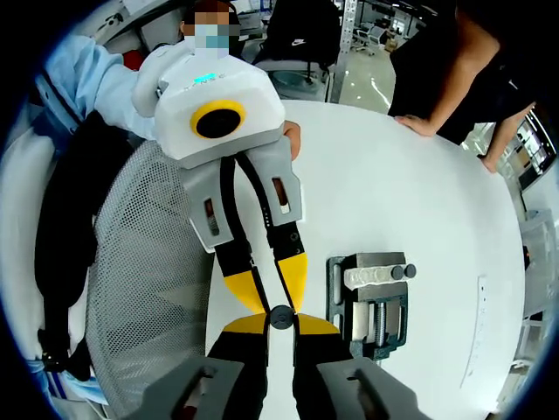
What depth does the camera see the vise at (x=371, y=306) at?
A. 21.4 centimeters B. 13.7 centimeters
A
What distance separates the vise at (x=371, y=306) from the stopper at (x=281, y=318)?
A. 26.4 centimeters B. 10.4 centimeters C. 16.6 centimeters D. 6.5 centimeters
C
Depth estimate for the stopper at (x=281, y=318), please.
A. 33.6 centimeters B. 19.7 centimeters C. 11.6 centimeters
C
Estimate how far from the lens pixel (x=137, y=245) is.
A. 20.0 centimeters B. 10.3 centimeters
A
Any idea how far pixel (x=306, y=206) is from pixel (x=417, y=258)?
A. 36.3 centimeters B. 22.1 centimeters
B
Going by depth from the camera, is pixel (x=417, y=258) the nearer one relative to pixel (x=389, y=292)?
A. No B. Yes
A
